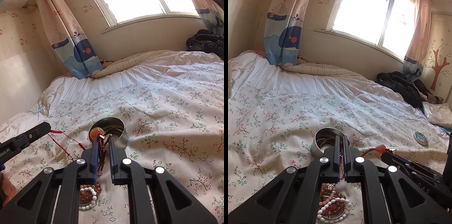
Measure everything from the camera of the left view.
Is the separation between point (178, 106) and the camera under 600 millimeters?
yes
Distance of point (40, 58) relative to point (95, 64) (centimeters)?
Looks like 65.5 centimeters.
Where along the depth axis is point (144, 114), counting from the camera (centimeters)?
28.4 centimeters or so.
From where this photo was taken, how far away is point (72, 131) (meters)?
Looks like 0.352 meters.
